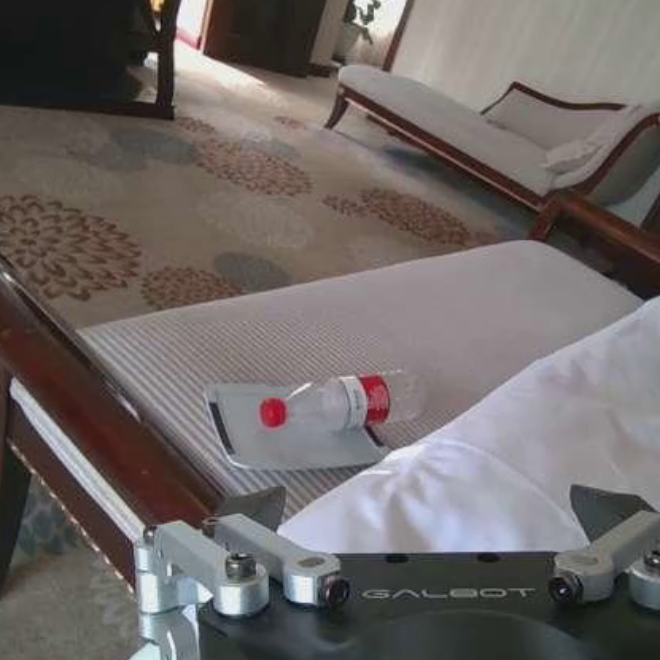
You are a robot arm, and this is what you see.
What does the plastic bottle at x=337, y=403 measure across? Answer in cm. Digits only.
6.1

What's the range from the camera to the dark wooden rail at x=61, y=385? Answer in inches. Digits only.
18.6

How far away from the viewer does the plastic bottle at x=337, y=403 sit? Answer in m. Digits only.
0.722

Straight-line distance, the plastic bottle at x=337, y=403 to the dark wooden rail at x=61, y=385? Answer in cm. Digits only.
31.3

